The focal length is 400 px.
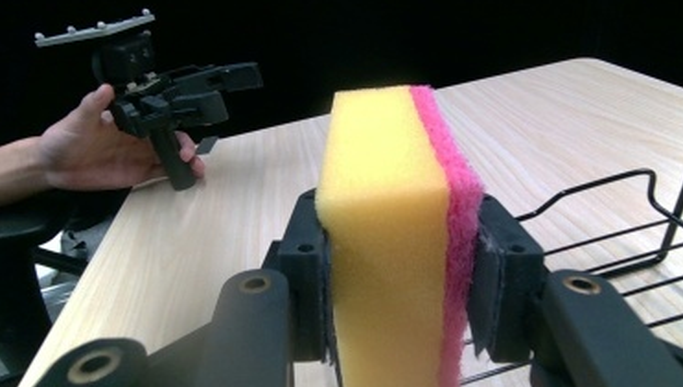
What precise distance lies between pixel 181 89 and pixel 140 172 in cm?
10.6

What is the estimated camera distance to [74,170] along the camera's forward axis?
15.48 inches

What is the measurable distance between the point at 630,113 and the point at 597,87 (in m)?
0.07

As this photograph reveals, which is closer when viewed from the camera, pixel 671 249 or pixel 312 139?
pixel 671 249

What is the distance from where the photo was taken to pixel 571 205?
11.14 inches

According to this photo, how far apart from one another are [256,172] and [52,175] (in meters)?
0.19

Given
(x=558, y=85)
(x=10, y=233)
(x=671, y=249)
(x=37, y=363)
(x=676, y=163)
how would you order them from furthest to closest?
(x=558, y=85) → (x=10, y=233) → (x=676, y=163) → (x=37, y=363) → (x=671, y=249)

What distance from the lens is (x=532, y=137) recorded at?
1.221ft

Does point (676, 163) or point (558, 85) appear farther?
point (558, 85)

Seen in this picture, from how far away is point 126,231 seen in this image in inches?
14.55

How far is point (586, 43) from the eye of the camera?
96.1 cm

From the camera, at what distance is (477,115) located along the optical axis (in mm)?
436

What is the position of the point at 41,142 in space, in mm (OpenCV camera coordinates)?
(-274, -46, 374)

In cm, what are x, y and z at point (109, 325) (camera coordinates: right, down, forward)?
(-15.6, 8.9, 27.3)

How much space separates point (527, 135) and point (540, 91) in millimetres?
113

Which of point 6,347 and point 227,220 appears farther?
point 6,347

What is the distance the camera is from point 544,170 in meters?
0.33

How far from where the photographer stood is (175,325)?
26.1 centimetres

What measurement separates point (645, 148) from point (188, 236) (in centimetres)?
39.1

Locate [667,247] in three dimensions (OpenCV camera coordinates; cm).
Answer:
(18.9, 3.1, 22.2)

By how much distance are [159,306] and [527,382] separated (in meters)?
0.23

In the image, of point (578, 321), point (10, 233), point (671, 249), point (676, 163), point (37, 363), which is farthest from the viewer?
point (10, 233)

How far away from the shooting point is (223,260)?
1.005 feet
